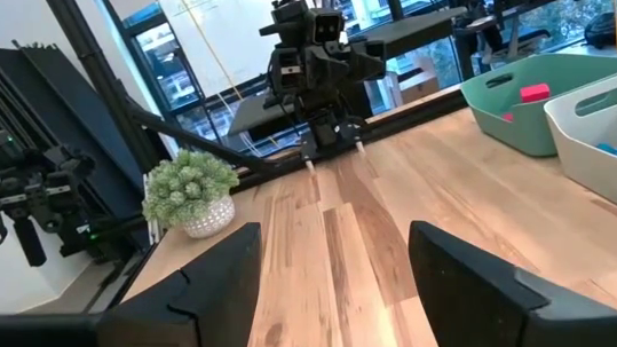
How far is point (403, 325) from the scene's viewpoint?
1.026 ft

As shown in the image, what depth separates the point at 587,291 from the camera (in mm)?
281

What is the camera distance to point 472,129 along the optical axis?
25.00 inches

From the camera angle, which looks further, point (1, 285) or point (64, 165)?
point (1, 285)

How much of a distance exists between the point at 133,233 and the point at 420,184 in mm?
634

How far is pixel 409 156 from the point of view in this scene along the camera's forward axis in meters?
0.630

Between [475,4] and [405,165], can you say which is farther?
[475,4]

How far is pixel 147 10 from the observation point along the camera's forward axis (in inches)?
128.06

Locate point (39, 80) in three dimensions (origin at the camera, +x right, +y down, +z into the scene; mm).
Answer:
(-1915, -660, 2599)

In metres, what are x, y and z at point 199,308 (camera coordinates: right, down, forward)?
(-0.018, 0.023, 0.062)

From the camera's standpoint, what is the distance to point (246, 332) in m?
0.089

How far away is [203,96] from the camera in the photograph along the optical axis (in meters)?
3.561

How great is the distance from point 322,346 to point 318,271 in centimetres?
10.8

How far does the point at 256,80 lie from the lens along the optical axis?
3.502 m

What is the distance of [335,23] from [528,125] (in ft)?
0.997

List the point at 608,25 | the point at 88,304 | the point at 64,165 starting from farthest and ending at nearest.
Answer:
the point at 608,25, the point at 88,304, the point at 64,165

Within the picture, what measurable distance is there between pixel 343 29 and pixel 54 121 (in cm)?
271.3

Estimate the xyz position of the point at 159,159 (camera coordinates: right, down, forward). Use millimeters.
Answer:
(-298, -28, 740)

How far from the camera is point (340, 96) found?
2.512 feet

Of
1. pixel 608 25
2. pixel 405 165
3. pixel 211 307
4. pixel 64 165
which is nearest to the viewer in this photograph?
pixel 211 307

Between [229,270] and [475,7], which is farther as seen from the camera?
[475,7]

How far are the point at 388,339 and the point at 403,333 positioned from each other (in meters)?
0.013

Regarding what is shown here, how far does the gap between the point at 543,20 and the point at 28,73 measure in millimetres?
4167
